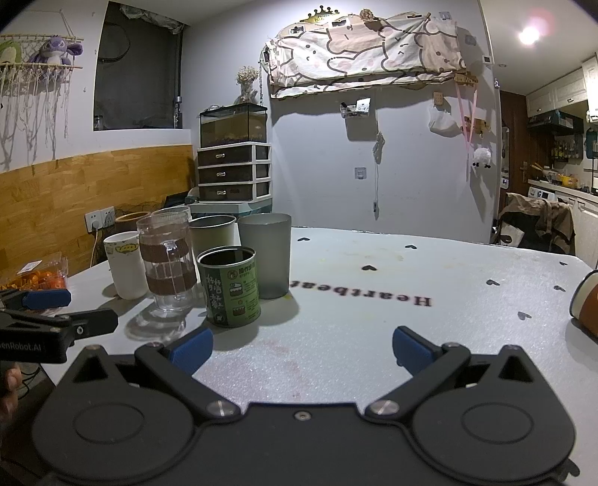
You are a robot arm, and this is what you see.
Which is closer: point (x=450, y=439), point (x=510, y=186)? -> point (x=450, y=439)
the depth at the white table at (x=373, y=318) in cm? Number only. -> 33.6
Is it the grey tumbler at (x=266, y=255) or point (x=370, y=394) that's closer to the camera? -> point (x=370, y=394)
